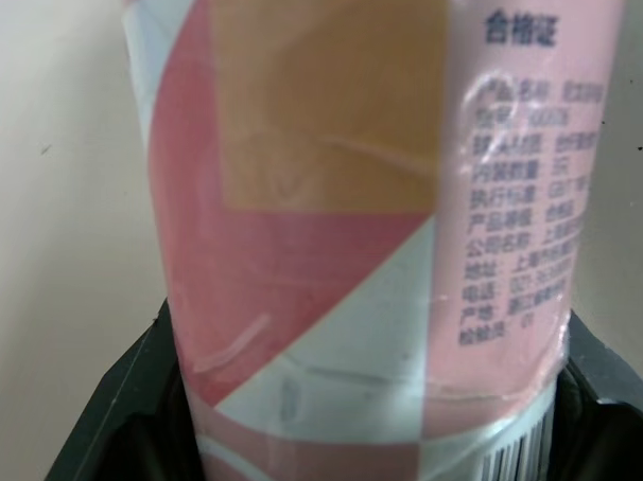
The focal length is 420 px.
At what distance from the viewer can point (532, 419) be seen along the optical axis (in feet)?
0.197

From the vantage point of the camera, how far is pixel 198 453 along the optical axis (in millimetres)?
66

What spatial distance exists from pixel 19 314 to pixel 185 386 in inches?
3.27

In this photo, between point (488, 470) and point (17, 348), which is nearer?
point (488, 470)

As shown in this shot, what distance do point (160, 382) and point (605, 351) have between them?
2.77 inches

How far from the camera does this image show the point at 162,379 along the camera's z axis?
64mm

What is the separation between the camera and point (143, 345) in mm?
69

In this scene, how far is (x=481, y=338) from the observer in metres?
0.057

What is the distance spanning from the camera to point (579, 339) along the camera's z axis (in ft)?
0.221

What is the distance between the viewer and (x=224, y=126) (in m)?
0.056

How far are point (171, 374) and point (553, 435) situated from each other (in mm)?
60

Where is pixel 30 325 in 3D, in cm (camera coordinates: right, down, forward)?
(-8.1, 2.4, 11.6)

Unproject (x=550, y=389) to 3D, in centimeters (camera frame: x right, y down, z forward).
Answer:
(3.4, 2.2, 6.2)

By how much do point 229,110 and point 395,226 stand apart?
2.6cm

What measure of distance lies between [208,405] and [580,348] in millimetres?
59

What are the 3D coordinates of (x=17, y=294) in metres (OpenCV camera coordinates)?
(-0.088, 0.016, 0.120)

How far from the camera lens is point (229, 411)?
0.060m

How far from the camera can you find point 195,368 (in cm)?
6.3

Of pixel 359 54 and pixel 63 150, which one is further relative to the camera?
pixel 63 150
